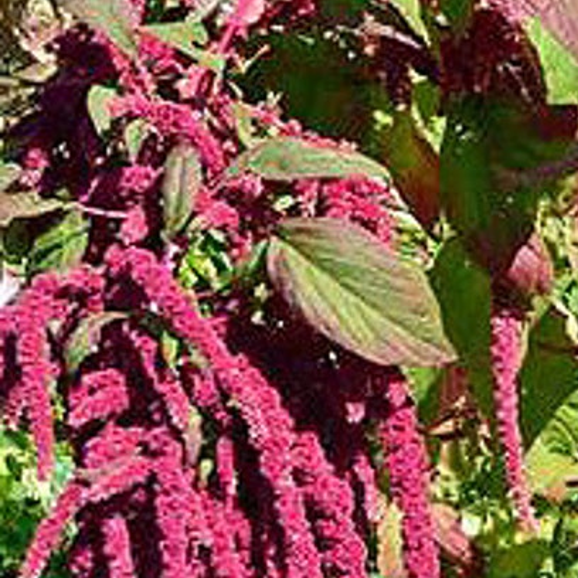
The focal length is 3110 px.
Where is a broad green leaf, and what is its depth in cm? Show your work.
Pixel: (359, 292)
Edges: (276, 233), (452, 359)
Span in the image = sqrt((452 - 276)**2 + (359 - 233)**2) = 216 px
Physical span ~ 11.9 cm
Depth = focal length * physical span / span in the image = 3110 * 11.9 / 216 = 171.3 cm
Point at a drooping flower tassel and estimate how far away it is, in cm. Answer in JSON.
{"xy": [418, 539], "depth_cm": 175.3}
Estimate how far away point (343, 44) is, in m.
1.951
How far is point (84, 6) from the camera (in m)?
1.699
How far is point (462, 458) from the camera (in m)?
2.296
